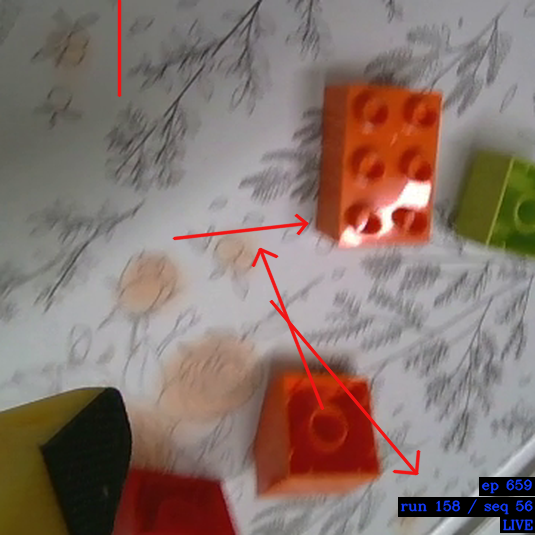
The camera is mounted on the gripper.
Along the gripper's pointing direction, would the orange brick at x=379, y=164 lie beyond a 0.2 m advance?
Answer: no
